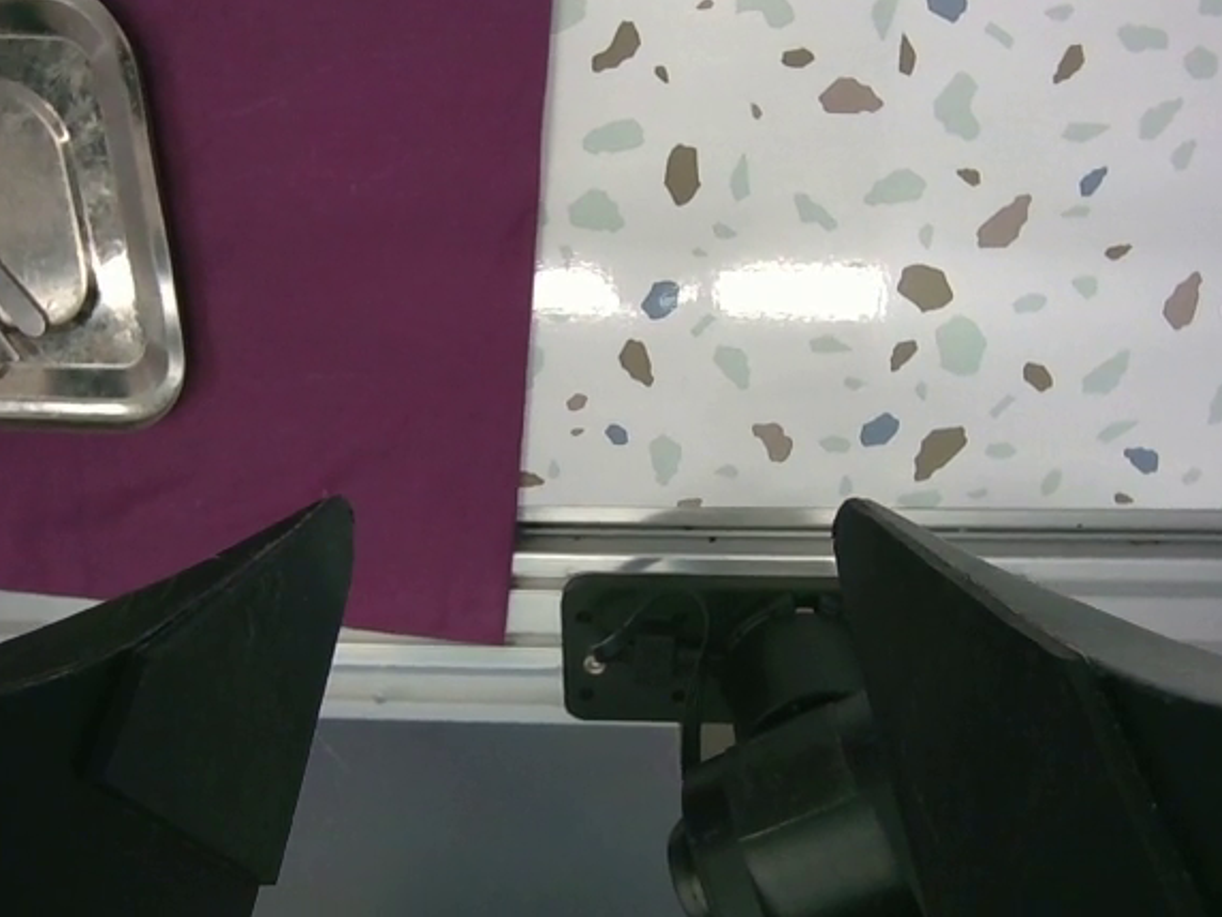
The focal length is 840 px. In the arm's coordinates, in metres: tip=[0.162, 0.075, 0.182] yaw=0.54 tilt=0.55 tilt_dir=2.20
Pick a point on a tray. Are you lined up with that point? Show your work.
Tray: pixel (137, 349)
Where the gripper would land: (623, 313)
Gap right in the image ≈ -0.188 m
Gap up in the image ≈ -0.013 m
Image right, in the arm's axes = (cos(yaw), sin(yaw)) = (cos(0.54), sin(0.54)) = (0.858, 0.514)
Image up, in the arm's axes = (-sin(yaw), cos(yaw)) = (-0.514, 0.858)
Move = gap right * image right + gap up * image up = -0.188 * (0.858, 0.514) + (-0.013) * (-0.514, 0.858) = (-0.155, -0.108) m
Target = tip + move = (0.162, 0.075) + (-0.155, -0.108) = (0.007, -0.033) m
Length of the move = sqrt((-0.155)^2 + (-0.108)^2) = 0.189 m
Lined up (within 0.02 m)? 0.189 >= 0.02, so no
